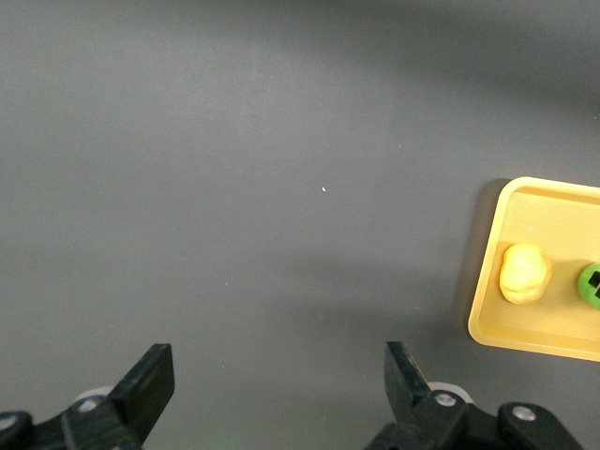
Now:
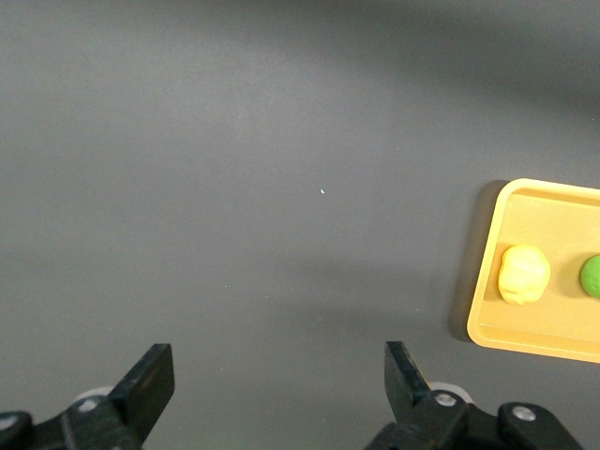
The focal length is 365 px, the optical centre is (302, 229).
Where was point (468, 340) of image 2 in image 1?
[469, 339]
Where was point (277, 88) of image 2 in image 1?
[279, 86]
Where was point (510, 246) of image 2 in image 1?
[511, 244]
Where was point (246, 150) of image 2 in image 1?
[247, 148]
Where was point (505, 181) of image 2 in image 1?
[507, 179]
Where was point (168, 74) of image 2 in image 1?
[169, 71]
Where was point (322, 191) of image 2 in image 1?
[323, 189]
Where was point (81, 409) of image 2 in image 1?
on the gripper
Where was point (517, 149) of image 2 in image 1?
[519, 147]
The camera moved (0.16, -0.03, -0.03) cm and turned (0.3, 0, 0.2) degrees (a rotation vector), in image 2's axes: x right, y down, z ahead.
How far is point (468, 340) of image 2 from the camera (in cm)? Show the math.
In image 1: (469, 339)
Lens distortion: small
Without the rotation = (469, 339) rotated by (-0.3, 0, -0.2) degrees = (470, 341)
Shift in x = 470 − 468 = 2 px, too small to triangulate
Estimated depth ≈ 59.2 cm
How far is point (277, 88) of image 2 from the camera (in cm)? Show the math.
In image 1: (279, 86)
Lens distortion: small
Without the rotation = (279, 86) rotated by (-0.3, 0, -0.2) degrees = (279, 88)
Shift in x = 279 − 277 = 2 px, too small to triangulate
Estimated depth ≈ 53.1 cm
